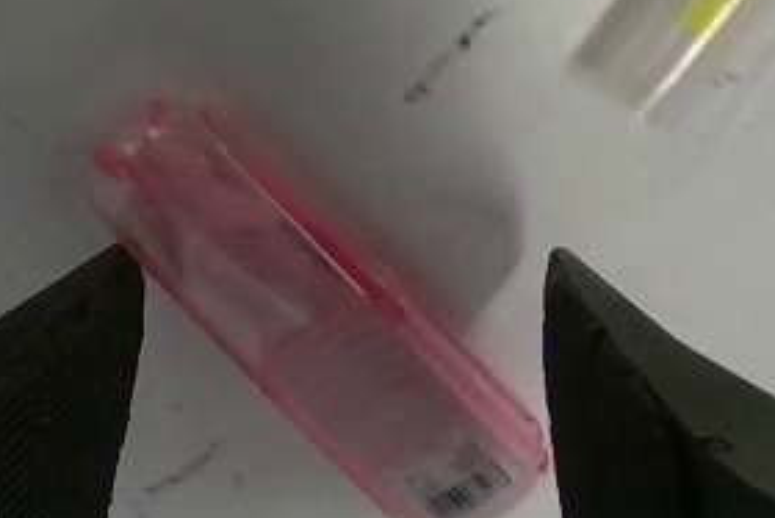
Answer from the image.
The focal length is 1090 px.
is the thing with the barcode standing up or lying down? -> lying down
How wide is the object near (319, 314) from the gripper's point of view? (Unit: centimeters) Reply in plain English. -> I'd say 2.2 cm.
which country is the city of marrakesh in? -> morocco
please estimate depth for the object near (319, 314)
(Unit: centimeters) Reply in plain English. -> Depth: 14.6 cm.
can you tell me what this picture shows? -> a see-through pink plastic item with a barcode label lies on a pale, scuffed surface between two dark gripper fingers, with part of another clear item with a yellow patch in the top right corner.
